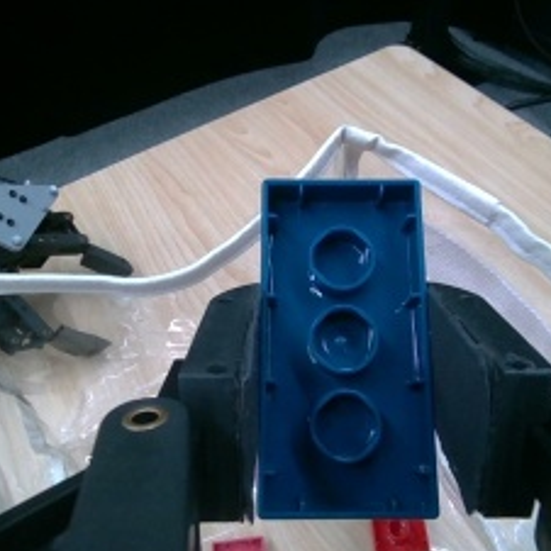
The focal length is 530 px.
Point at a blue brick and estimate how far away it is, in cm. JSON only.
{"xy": [344, 430], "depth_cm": 9.5}
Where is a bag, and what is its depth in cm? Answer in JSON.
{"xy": [40, 386], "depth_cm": 40.4}
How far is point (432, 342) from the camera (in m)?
0.10
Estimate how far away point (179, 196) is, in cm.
51.8
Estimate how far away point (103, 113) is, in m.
1.40
